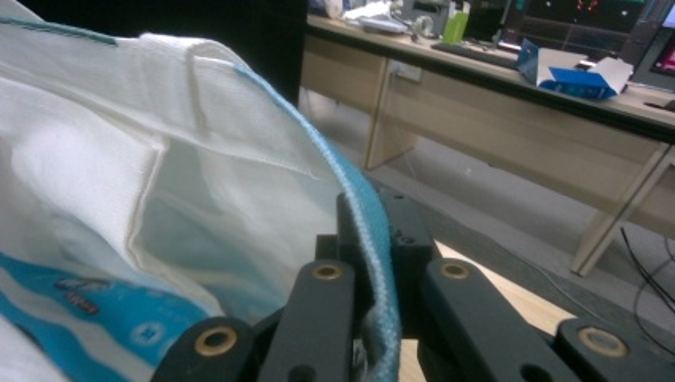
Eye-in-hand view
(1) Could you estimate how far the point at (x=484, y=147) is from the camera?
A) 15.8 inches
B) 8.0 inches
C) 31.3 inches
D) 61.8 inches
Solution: D) 61.8 inches
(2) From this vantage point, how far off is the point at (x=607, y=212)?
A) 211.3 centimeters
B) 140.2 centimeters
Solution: B) 140.2 centimeters
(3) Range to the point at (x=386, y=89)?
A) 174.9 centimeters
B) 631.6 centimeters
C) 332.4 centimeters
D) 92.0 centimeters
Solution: A) 174.9 centimeters
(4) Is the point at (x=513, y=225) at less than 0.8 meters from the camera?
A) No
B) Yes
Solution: A) No
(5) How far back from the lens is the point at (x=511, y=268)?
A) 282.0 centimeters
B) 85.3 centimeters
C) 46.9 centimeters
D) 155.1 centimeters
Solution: D) 155.1 centimeters
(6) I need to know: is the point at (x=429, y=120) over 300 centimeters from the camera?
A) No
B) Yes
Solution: A) No
